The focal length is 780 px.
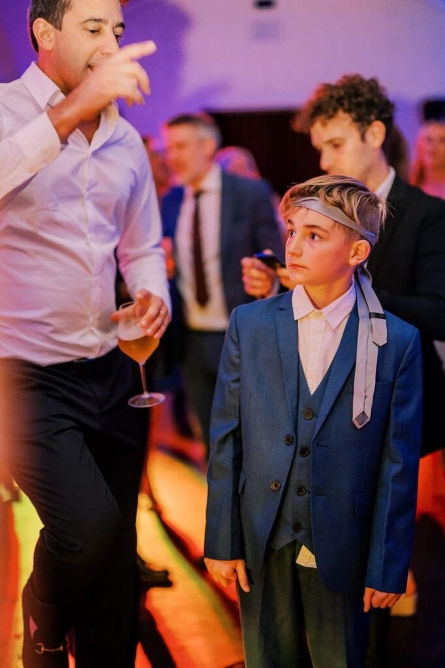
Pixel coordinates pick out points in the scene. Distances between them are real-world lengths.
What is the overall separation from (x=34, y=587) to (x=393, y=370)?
1.14 metres

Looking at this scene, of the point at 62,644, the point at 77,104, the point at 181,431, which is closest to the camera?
the point at 77,104

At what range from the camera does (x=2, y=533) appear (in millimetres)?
3428

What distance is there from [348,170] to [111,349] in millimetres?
931

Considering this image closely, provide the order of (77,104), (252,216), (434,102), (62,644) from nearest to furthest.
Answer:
1. (77,104)
2. (62,644)
3. (252,216)
4. (434,102)

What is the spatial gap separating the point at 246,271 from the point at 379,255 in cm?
42

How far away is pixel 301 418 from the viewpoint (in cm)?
193

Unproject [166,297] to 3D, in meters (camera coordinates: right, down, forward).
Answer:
(-0.18, -0.11, 2.47)

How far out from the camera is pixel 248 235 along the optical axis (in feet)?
13.4

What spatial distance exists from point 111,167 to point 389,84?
558 cm

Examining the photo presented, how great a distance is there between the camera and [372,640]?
263cm

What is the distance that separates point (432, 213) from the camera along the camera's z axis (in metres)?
2.45

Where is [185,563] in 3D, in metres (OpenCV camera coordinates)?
(-0.15, 0.96, 3.26)

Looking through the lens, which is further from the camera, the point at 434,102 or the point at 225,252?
the point at 434,102

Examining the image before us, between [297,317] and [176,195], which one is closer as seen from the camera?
[297,317]

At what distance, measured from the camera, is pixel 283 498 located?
196cm

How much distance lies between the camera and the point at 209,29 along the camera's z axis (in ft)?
23.4

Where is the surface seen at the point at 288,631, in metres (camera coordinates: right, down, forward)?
(0.17, 0.78, 2.04)

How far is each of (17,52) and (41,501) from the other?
2.02 metres

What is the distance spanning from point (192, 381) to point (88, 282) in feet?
6.23

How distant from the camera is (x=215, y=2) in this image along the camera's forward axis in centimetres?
710

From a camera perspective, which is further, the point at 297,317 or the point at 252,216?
the point at 252,216

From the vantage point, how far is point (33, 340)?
2.16 meters
